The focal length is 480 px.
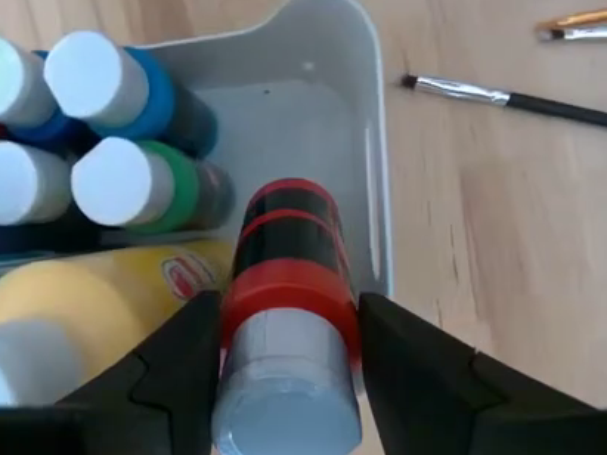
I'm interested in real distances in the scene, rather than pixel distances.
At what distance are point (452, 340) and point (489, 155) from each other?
6.59 inches

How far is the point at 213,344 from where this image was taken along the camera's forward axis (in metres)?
0.09

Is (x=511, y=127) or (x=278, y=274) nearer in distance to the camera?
(x=278, y=274)

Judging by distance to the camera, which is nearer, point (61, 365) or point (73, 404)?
point (73, 404)

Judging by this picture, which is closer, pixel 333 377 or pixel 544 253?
pixel 333 377

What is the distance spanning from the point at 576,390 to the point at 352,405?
0.625ft

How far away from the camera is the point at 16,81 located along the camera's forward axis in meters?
0.14

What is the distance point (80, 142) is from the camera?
0.16 meters

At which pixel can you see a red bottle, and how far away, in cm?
[281,284], 9.6 cm

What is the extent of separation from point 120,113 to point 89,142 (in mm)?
31

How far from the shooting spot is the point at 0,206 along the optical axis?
0.14 meters

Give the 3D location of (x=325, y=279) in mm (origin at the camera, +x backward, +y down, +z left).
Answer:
(-101, 11, -4)

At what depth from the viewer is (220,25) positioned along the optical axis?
0.24 metres

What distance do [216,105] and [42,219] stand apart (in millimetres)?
110

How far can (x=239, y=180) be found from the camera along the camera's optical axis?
0.23 metres

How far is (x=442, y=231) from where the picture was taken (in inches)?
9.10

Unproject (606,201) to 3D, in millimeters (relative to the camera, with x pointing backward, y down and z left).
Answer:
(-226, -11, -132)

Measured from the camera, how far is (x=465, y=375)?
6.9 centimetres
